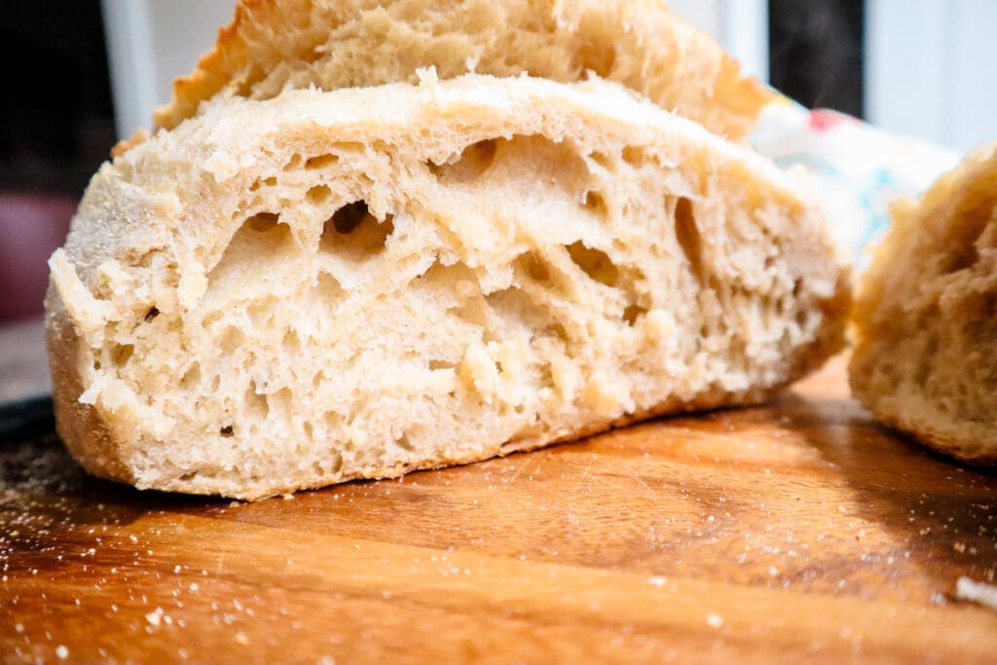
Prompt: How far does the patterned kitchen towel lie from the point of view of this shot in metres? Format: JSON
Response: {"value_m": 0.336}

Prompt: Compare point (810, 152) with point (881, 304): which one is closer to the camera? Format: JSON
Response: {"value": "point (881, 304)"}

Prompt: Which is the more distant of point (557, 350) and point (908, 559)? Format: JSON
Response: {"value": "point (557, 350)"}

